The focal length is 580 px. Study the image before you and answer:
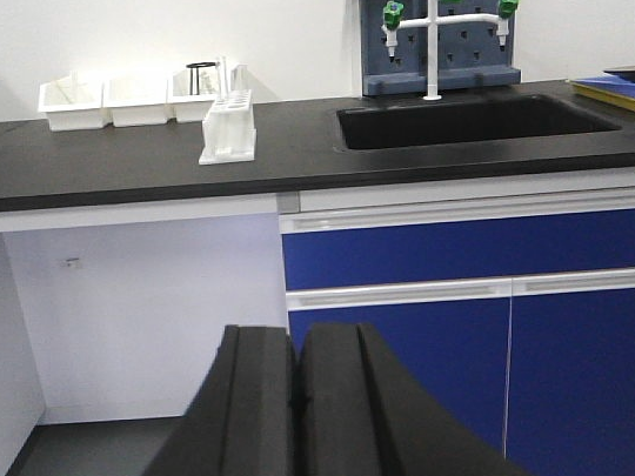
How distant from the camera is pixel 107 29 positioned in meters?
1.537

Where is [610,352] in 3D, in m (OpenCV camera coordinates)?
(0.512, 0.199, 1.061)

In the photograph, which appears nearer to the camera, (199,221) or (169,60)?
(199,221)

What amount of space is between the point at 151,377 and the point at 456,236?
2.886 feet

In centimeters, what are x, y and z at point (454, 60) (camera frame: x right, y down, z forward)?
(36.4, -47.3, 155.3)

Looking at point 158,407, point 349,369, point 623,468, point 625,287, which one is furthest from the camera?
point 158,407

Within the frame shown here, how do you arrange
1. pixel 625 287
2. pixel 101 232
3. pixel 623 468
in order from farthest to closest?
pixel 101 232 > pixel 623 468 > pixel 625 287

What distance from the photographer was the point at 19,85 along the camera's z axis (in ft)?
5.210

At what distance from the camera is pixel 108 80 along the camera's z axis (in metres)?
1.408

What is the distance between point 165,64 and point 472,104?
82.0 centimetres

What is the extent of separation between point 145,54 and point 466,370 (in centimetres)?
115.2

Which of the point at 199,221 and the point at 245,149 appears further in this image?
the point at 199,221

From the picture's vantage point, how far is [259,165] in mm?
1001

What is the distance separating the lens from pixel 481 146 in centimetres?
102.1

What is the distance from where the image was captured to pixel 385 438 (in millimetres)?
82

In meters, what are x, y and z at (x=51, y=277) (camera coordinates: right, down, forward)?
(-0.625, 0.094, 1.359)

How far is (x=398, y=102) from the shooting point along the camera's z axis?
143.7 centimetres

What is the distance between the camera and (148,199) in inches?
36.38

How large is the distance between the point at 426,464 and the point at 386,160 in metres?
0.918

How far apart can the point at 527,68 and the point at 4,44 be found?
1426 millimetres

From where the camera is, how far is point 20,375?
4.550 feet

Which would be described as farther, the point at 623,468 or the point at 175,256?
the point at 175,256

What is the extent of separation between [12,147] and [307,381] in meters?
1.398
